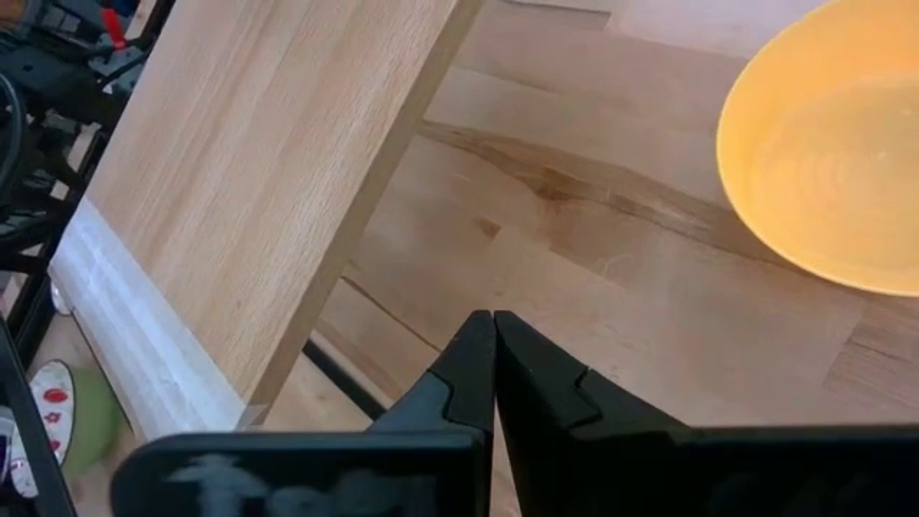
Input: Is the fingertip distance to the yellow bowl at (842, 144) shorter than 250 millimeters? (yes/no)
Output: Yes.
